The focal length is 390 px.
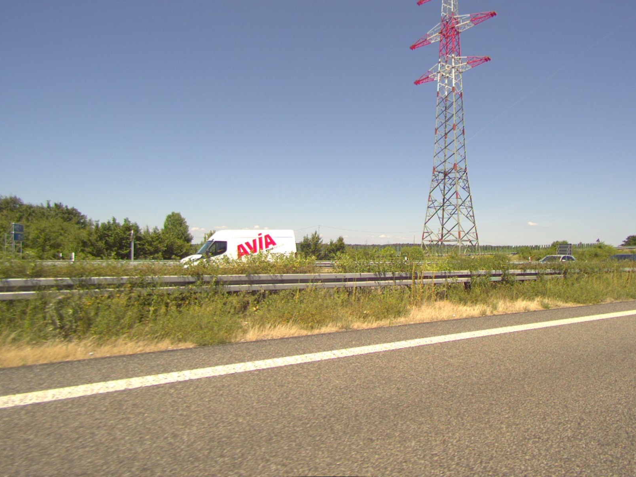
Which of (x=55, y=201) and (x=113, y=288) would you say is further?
(x=55, y=201)

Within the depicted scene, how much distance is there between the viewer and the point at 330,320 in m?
6.90

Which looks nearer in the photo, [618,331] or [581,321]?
[618,331]

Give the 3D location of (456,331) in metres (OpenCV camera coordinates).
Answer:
(2.30, 1.49, 6.40)

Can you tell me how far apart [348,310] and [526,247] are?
233 feet

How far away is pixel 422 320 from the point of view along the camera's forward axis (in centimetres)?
722

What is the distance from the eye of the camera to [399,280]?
9504 millimetres

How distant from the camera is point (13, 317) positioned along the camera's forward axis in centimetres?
598

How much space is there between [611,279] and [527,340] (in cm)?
917

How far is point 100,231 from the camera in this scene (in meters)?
40.0

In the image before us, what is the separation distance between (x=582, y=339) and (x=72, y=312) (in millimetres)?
7736

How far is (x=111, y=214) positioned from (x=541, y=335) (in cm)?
4356

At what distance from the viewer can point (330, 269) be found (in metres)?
9.11

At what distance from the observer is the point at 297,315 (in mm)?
6914

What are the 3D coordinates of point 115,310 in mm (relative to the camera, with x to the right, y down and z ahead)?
(-3130, 1073, 6185)

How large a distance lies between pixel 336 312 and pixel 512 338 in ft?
10.1

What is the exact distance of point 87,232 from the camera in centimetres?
4000

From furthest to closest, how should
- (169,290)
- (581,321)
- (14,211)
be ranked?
(14,211) > (581,321) > (169,290)

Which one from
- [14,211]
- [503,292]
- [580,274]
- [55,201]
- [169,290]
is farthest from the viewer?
[55,201]

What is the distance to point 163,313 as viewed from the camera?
6.17 metres

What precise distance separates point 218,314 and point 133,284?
1490 mm

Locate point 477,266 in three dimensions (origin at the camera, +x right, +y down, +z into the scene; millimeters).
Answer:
(4529, 770, 10895)
